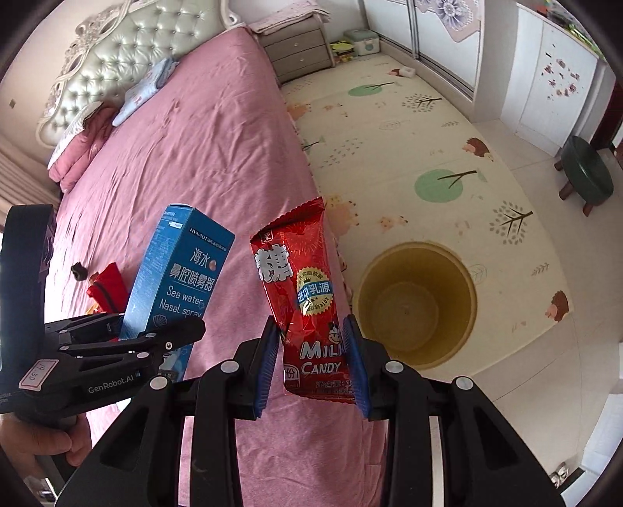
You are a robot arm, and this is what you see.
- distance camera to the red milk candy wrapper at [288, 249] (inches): 5.0
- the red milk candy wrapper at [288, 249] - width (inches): 1.3
